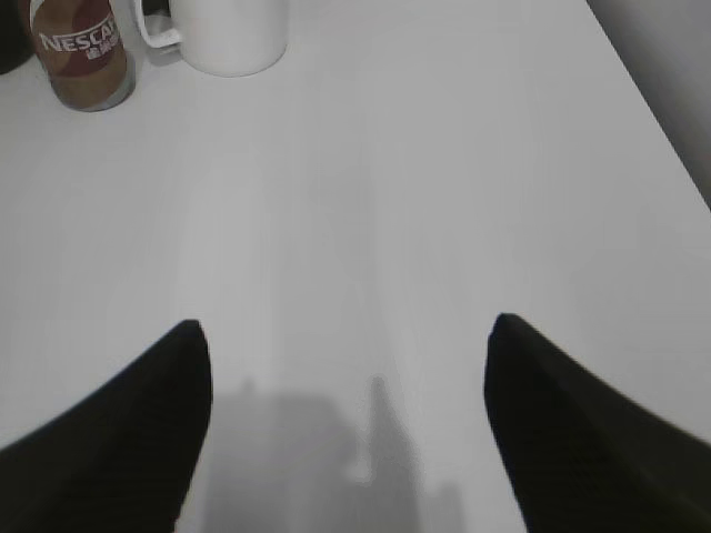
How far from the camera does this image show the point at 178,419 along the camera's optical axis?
99mm

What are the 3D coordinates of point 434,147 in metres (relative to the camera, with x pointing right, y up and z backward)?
(0.055, 0.071, -0.389)

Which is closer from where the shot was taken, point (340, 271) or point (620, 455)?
point (620, 455)

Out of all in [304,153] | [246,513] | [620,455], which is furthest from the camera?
[304,153]

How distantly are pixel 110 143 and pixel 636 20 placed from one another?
459 millimetres

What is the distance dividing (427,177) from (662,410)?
0.19 metres

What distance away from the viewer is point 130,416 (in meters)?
0.08

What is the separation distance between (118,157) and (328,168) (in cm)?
14.0

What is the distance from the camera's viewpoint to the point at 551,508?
90 mm

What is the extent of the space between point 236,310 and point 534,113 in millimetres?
268

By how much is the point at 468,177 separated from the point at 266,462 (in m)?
0.22

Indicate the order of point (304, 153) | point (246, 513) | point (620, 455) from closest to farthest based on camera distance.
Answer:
point (620, 455) < point (246, 513) < point (304, 153)

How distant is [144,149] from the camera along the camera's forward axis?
37.1cm

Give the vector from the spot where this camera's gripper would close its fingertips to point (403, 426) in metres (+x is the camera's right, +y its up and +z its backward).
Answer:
(0.024, -0.065, -0.154)

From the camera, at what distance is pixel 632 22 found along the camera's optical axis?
50.1 cm

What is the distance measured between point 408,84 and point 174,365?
36.7cm

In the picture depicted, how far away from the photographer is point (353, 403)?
280mm

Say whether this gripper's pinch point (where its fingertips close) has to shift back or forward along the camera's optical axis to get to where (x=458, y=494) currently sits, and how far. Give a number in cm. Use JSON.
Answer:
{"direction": "forward", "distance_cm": 13.7}

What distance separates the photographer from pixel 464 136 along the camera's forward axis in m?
0.40

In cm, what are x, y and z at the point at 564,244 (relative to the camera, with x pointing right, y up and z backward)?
(13.1, 0.1, -34.7)

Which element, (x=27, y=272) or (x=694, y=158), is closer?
(x=27, y=272)

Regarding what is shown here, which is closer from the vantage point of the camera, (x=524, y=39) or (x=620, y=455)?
(x=620, y=455)

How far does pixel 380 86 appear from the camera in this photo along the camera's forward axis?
16.66 inches

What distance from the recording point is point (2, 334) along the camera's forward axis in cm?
28.9

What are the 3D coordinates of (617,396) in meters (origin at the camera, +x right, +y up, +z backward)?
(0.041, -0.024, -0.086)

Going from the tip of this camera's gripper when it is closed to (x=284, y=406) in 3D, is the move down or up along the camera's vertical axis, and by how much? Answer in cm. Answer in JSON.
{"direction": "down", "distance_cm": 5.6}

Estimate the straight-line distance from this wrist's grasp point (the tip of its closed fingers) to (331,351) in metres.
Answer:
0.18
